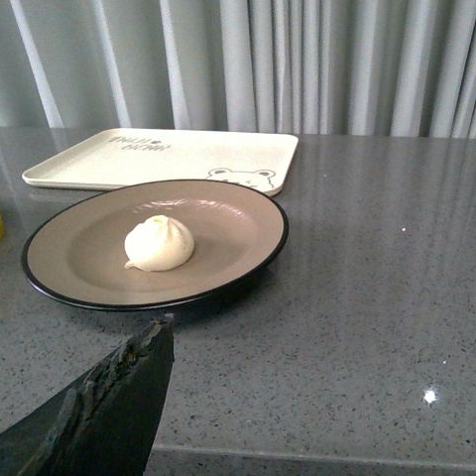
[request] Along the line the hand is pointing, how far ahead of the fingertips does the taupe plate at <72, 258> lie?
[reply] Roughly 207 mm.
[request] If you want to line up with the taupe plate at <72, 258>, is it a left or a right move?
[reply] I'd say left.
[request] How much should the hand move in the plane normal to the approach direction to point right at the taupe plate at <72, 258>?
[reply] Go 197 mm left and 110 mm down.
